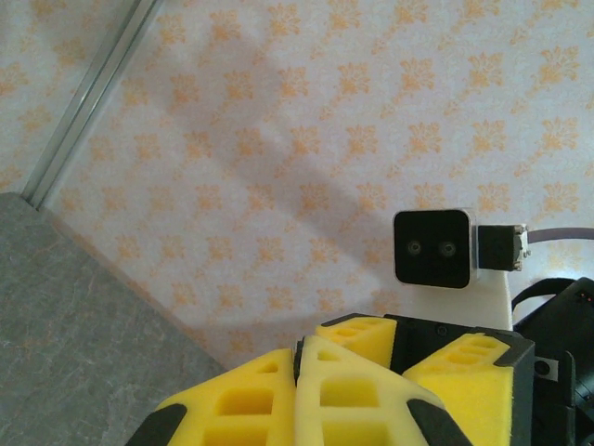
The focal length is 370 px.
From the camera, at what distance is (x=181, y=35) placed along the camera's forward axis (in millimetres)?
599

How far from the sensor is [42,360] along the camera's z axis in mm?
468

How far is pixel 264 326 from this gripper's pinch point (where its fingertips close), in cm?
62.0

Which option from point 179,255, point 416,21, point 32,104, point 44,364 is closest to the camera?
point 44,364

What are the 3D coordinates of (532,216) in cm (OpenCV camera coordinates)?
(37.3, -1.2, 56.3)

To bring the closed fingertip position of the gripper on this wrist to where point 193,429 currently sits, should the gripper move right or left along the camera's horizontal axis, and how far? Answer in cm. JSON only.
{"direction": "left", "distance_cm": 1.7}

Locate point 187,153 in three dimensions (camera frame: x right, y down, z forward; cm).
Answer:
(-18.4, -12.4, 64.3)

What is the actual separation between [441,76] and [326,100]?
0.175m

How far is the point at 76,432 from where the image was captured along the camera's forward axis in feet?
1.412

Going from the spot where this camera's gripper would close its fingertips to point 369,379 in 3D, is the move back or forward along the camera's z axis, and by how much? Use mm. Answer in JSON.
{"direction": "back", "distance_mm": 22}

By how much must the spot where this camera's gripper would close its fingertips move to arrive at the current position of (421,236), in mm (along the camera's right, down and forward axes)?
(70, -28, 106)

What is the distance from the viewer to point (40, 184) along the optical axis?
67.9 cm

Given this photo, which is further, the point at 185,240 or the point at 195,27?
the point at 185,240

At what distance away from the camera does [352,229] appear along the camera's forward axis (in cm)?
62.0

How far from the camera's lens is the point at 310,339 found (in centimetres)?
9.2

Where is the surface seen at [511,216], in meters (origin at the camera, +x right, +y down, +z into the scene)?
(0.344, -0.011, 0.569)

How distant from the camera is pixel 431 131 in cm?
56.2

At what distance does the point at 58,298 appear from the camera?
55.3 cm

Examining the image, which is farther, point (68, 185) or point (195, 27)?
point (68, 185)

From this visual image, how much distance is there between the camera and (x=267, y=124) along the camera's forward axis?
0.607 meters

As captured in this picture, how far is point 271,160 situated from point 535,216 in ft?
1.403

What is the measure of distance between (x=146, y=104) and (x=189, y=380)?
0.476 m

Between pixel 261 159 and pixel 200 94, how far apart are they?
5.89 inches

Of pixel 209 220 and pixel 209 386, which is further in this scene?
pixel 209 220

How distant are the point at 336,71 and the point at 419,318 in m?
0.465

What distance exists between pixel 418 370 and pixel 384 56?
537 millimetres

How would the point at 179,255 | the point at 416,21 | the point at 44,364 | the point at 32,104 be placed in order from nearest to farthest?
the point at 44,364, the point at 416,21, the point at 32,104, the point at 179,255
